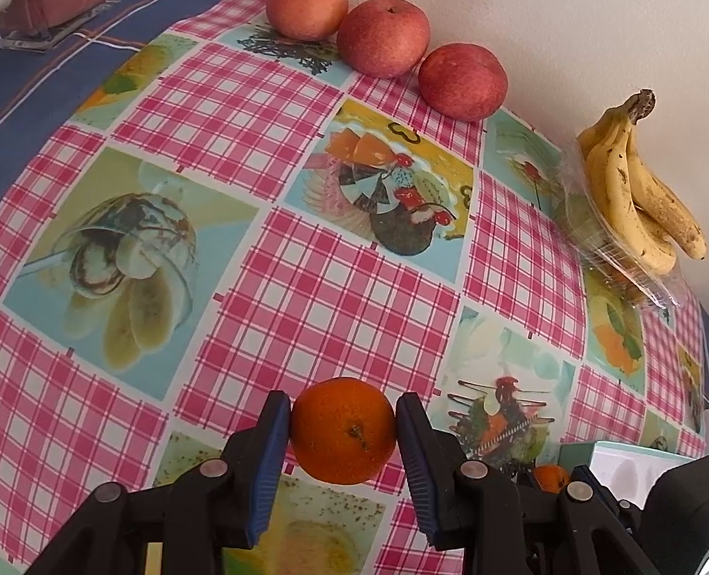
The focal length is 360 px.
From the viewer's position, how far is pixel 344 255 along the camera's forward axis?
7.80 inches

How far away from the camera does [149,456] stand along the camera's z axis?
0.132 m

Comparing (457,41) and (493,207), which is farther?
(457,41)

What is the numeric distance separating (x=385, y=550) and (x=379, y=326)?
0.402ft

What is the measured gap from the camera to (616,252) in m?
0.232

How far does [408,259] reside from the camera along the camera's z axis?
211 millimetres

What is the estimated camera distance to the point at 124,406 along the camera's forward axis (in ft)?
0.445

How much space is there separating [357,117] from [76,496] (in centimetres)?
28.7

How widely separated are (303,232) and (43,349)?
0.155 meters

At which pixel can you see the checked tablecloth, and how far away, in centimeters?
(321, 303), 18.6 centimeters

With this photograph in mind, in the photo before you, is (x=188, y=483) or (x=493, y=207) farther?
(x=493, y=207)

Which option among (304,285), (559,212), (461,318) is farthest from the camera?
(559,212)

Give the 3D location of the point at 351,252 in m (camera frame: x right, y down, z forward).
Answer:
(-0.002, -0.020, 0.200)

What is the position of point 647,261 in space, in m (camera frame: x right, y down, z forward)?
(0.254, -0.027, 0.236)

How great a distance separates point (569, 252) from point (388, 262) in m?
0.191

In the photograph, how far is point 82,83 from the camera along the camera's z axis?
0.182m

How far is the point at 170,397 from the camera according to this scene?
0.145 m

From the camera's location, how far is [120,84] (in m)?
0.189
